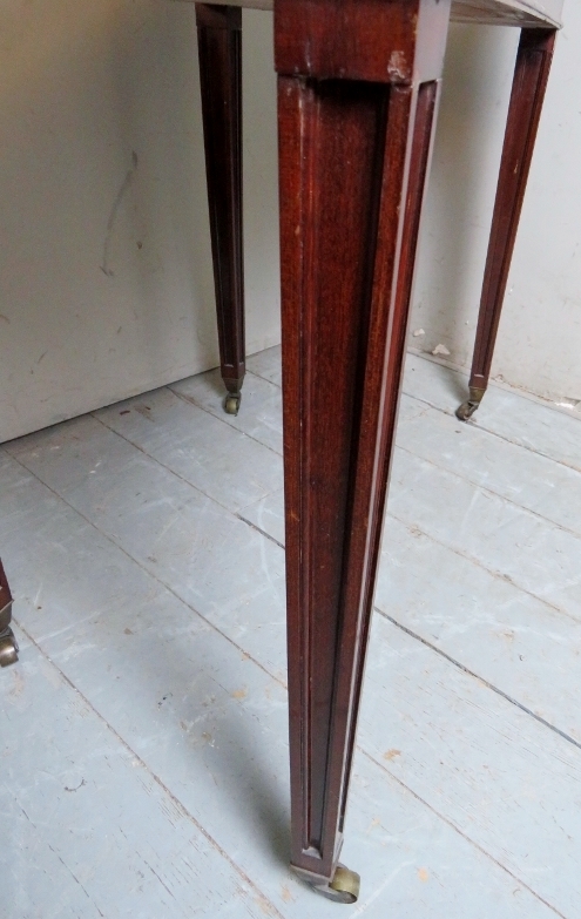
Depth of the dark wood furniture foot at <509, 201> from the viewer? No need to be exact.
1.4 m
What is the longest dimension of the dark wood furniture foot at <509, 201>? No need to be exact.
0.6 m
